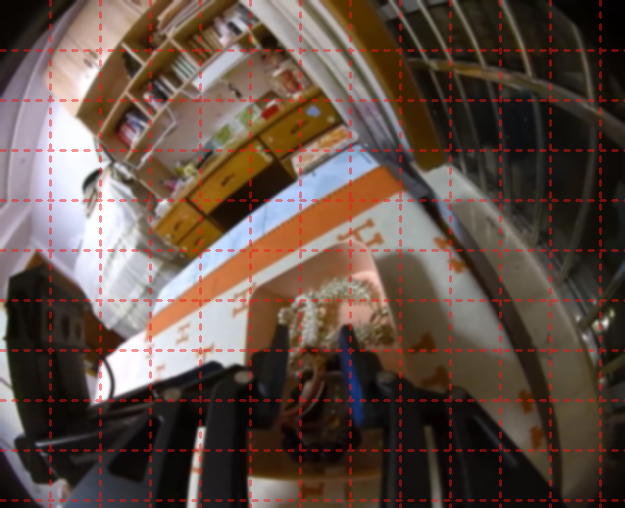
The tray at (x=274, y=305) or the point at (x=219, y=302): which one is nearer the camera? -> the tray at (x=274, y=305)
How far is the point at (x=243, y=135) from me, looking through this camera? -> I'd say 1027 mm.
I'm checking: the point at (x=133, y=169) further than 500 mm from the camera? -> Yes.
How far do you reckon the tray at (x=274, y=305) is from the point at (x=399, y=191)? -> It comes to 195 mm.
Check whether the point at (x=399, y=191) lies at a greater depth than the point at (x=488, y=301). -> Yes.
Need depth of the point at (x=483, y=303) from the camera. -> Looks like 143 mm.
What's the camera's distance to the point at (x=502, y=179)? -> I'd say 431 mm.
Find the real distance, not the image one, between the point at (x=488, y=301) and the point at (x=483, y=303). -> approx 7 mm
